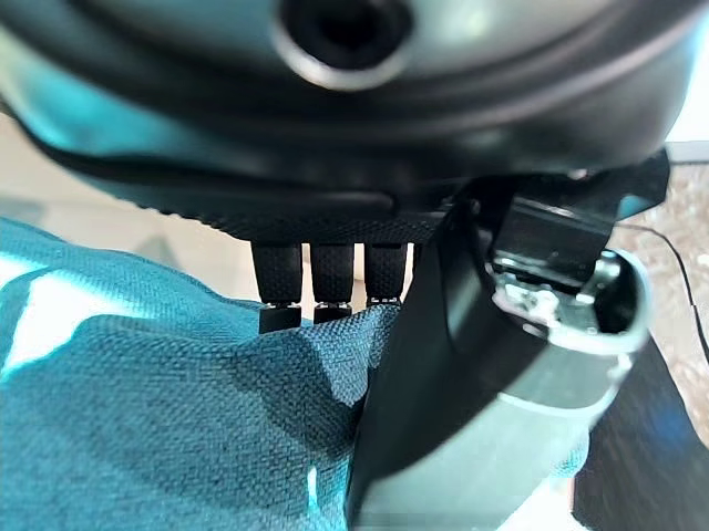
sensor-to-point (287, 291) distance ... 5 inches.
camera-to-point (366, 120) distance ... 2 inches.
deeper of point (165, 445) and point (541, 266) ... Point (165, 445).
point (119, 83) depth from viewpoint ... 2 inches.
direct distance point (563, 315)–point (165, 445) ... 4 inches.
